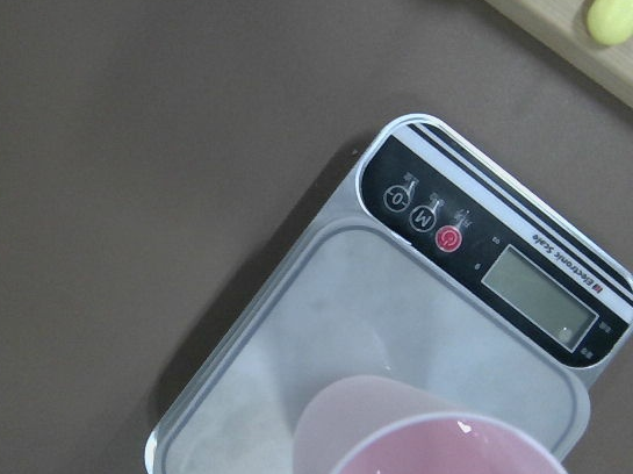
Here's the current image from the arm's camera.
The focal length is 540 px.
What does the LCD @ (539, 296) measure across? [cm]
2.0 centimetres.
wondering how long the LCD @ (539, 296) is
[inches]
2.1 inches.
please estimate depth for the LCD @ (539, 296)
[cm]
24.2 centimetres.
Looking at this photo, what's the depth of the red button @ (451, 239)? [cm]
23.8 centimetres.
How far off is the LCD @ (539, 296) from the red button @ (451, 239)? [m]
0.048 metres.
